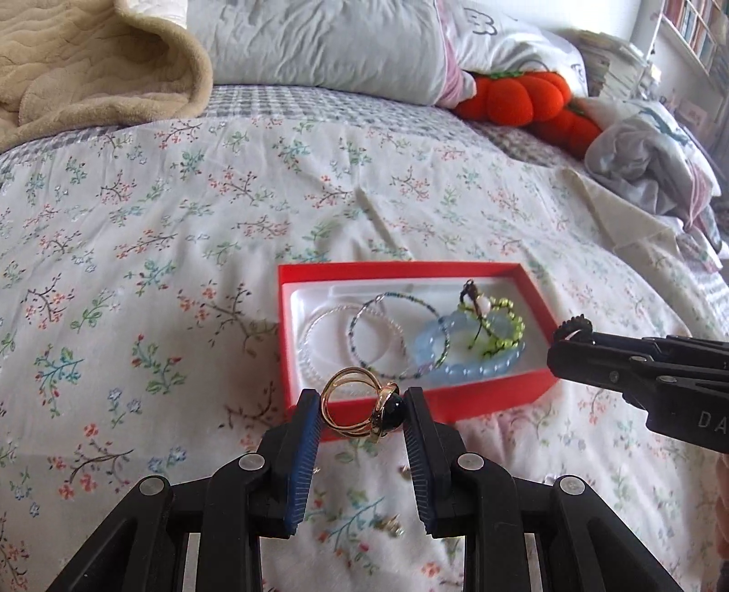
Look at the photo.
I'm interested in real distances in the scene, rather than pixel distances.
- the point at (459, 228) distance from the point at (89, 302): 14.9 inches
- the point at (132, 244) distance from the point at (150, 456): 7.9 inches
- the point at (542, 326) distance from the point at (403, 416): 6.2 inches
